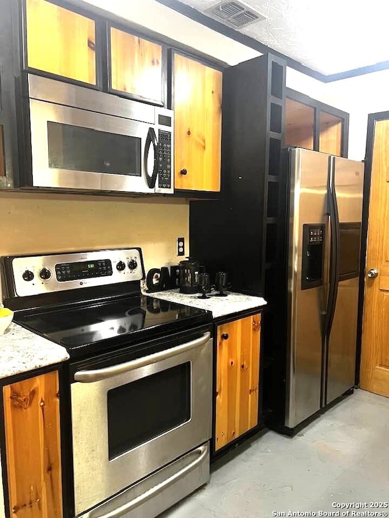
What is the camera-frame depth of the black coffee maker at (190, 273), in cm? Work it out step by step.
Edges: (191, 257), (191, 293)
Physical size across the view ≈ 21.7 cm
Size in the image = 293 - 257 = 36 px
Focal length ≈ 400 px
Distance = focal length * physical size / size in the image = 400 * 21.7 / 36 = 241.1 cm
